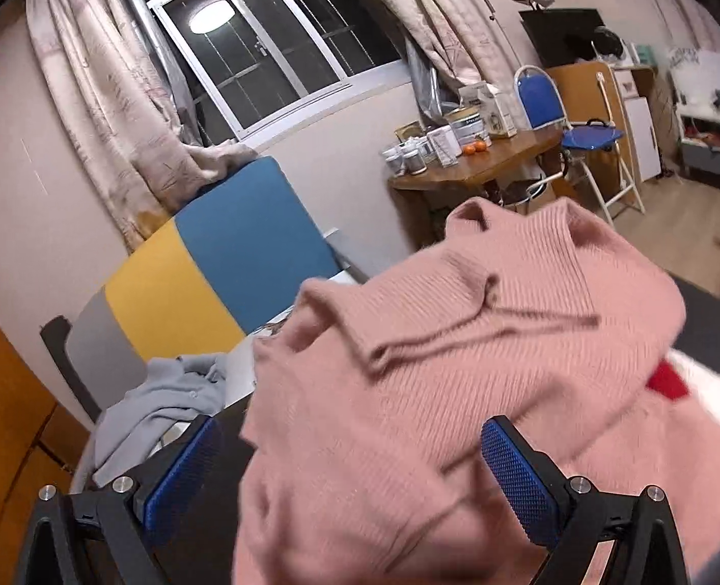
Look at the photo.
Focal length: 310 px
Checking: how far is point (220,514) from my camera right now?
11.0 in
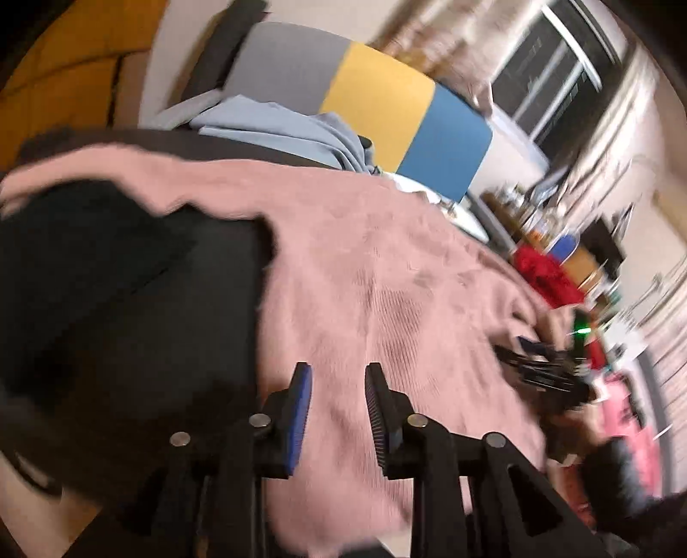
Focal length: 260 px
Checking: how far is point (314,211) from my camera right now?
12.3 in
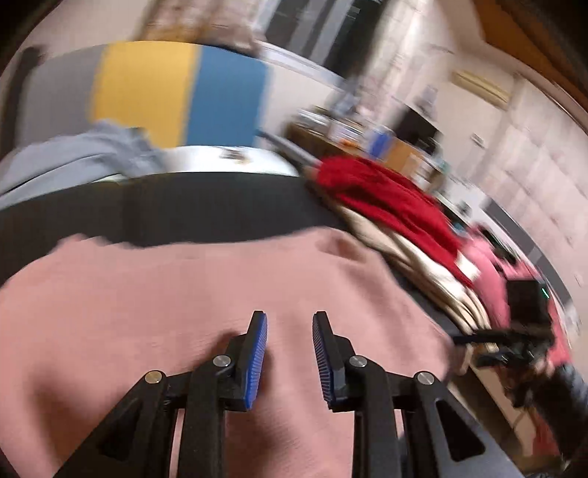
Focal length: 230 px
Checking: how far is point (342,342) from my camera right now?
3.6 in
